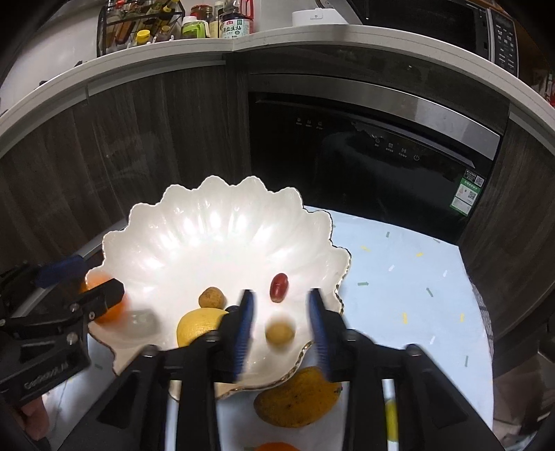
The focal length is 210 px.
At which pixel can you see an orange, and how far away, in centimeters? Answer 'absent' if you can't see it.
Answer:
(116, 312), 16.1 centimeters
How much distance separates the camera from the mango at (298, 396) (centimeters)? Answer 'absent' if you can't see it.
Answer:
13.6
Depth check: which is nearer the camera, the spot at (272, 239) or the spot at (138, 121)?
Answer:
spot at (272, 239)
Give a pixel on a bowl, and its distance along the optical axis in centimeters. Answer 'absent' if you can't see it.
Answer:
(207, 228), 29.3 centimeters
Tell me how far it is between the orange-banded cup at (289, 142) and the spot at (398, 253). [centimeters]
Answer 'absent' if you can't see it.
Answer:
absent
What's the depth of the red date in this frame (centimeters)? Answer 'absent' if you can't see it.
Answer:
22.5
